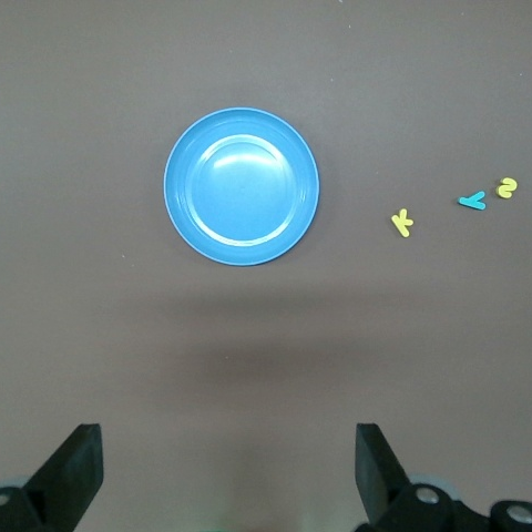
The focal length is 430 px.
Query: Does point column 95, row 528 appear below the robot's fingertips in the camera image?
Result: Yes.
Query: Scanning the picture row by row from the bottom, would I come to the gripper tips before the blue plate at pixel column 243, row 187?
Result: Yes.
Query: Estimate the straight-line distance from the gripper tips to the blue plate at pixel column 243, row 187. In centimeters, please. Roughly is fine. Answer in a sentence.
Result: The gap from the gripper tips to the blue plate at pixel column 243, row 187 is around 43 cm.
